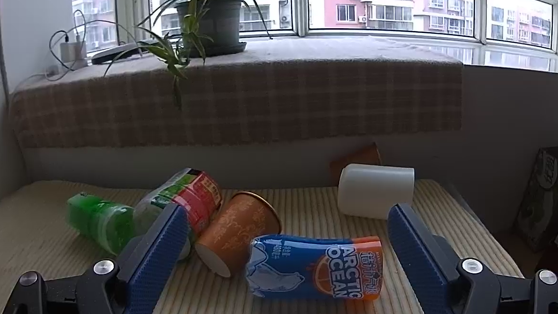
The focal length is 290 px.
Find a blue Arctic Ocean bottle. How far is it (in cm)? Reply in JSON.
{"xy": [318, 268], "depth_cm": 23.5}
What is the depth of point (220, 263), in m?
0.266
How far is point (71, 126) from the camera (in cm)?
45.5
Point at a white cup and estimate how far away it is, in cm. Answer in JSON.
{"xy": [375, 190], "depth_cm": 34.8}
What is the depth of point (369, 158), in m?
0.452
